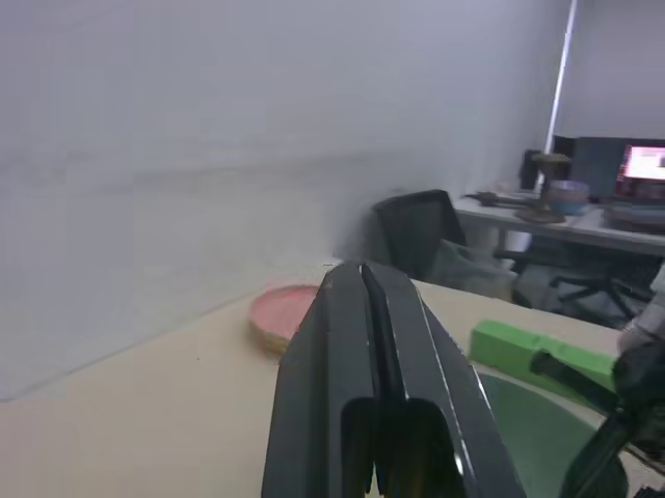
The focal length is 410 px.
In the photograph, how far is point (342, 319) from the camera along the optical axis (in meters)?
0.069

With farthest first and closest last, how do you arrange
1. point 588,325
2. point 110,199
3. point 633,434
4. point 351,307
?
point 588,325
point 110,199
point 633,434
point 351,307

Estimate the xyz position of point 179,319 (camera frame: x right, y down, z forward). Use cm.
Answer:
(-25.0, 11.2, 66.8)

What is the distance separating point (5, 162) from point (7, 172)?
0.038ft

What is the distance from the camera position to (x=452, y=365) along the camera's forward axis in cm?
6.5

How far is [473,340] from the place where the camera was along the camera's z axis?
1.942 ft

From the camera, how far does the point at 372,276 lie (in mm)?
82

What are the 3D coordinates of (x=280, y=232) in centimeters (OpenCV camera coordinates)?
(-10.3, -3.5, 80.9)

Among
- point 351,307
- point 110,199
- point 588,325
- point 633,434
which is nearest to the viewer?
point 351,307

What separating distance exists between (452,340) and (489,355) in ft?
1.865

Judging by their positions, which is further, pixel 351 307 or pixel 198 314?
pixel 198 314

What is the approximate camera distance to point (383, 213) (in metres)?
1.013

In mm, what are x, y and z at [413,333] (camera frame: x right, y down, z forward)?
(13, 14, 68)

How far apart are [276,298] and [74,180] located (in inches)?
13.63

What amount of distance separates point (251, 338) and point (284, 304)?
0.258 feet

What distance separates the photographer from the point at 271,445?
0.061 meters

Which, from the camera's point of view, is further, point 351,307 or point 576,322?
point 576,322

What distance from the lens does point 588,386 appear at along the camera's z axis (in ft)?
0.881

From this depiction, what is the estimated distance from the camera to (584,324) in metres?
0.757

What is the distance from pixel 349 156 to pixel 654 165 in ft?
3.906

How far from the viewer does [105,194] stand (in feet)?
1.782
